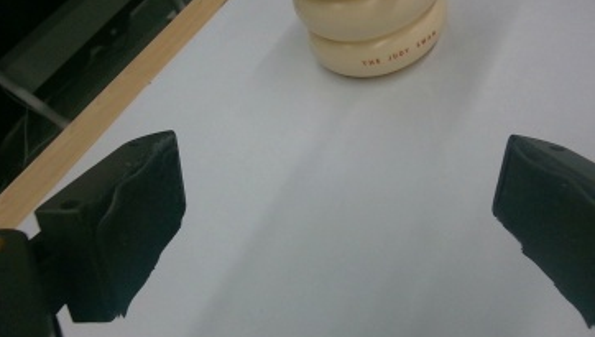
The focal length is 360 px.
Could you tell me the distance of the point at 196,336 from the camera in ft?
0.662

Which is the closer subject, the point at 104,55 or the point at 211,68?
the point at 211,68

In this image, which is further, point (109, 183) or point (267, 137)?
point (267, 137)

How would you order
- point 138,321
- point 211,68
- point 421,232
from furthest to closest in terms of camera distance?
point 211,68 → point 138,321 → point 421,232

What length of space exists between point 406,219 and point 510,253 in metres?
0.052

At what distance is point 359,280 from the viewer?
18.7 cm

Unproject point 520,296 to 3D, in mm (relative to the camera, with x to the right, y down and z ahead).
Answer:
(101, 58, 157)

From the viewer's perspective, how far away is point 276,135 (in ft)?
0.862

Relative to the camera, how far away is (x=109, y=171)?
7.7cm

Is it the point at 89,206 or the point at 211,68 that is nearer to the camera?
the point at 89,206

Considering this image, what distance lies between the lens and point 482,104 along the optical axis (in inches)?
8.52

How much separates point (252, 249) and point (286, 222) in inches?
1.03

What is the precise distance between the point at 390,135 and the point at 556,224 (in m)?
0.158

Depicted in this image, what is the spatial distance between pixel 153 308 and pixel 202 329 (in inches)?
1.55

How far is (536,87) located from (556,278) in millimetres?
177

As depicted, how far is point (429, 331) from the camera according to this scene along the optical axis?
16.3 centimetres

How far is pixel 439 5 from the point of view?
0.758ft

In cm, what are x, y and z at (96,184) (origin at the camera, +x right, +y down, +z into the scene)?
(-3.9, 0.3, 7.1)

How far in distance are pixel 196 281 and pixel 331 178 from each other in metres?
0.104

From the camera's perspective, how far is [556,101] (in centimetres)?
20.0

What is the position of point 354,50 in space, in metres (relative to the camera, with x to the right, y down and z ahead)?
(0.038, -0.078, 0.233)

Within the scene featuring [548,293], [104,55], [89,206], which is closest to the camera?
[89,206]

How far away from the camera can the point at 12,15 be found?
51.84 inches
